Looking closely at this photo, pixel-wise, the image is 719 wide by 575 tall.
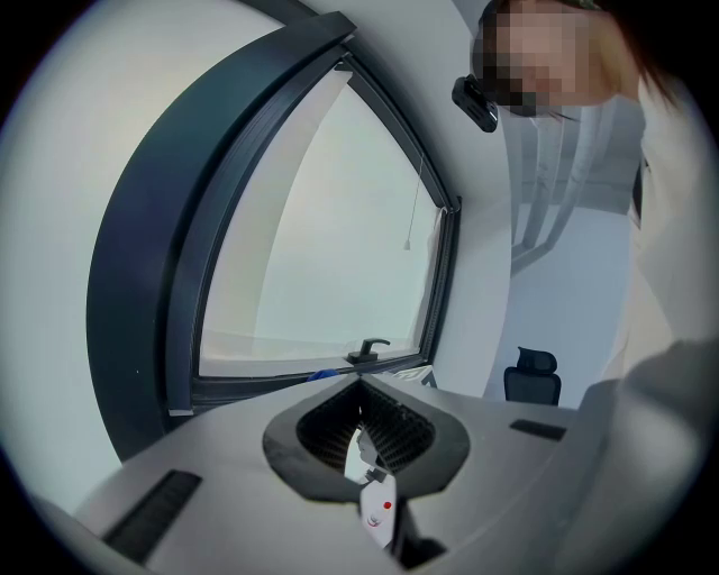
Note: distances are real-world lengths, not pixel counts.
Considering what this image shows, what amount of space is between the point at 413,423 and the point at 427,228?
790mm

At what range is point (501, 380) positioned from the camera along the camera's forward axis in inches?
35.63

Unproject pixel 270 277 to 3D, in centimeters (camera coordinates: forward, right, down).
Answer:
(28.0, -15.5, -1.9)

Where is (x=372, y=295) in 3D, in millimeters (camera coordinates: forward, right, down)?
(491, 41, 21)

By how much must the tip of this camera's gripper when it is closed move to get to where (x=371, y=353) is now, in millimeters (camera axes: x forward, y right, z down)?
(362, 30, 134)

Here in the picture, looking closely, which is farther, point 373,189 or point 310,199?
point 373,189

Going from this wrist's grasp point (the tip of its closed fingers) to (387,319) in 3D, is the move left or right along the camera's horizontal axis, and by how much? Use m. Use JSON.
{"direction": "right", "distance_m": 0.090}

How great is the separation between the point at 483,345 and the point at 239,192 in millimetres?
881

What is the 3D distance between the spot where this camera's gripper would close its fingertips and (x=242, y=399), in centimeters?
22.8

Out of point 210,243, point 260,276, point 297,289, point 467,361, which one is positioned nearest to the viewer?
point 210,243

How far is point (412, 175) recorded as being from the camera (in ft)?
1.891

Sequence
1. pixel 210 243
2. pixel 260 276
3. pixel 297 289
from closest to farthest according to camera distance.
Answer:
pixel 210 243 < pixel 260 276 < pixel 297 289

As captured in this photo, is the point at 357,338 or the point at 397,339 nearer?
the point at 357,338

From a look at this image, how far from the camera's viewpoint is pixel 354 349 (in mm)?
468

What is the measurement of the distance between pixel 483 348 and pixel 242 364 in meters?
0.814

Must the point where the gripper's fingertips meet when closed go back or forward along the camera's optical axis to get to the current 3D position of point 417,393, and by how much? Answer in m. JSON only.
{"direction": "back", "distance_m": 0.033}

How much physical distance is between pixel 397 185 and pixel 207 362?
0.663 meters

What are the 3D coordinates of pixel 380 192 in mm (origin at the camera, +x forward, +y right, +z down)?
(456, 65, -282)

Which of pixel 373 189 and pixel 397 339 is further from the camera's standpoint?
pixel 397 339

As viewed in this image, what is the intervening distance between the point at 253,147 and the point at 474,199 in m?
0.996

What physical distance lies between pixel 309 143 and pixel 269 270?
0.276 metres

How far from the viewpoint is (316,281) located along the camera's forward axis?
35.1cm

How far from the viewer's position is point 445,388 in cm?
65.2

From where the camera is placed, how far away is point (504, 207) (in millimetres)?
629

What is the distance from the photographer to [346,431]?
0.085m

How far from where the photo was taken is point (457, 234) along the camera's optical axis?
768mm

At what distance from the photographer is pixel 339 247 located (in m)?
0.384
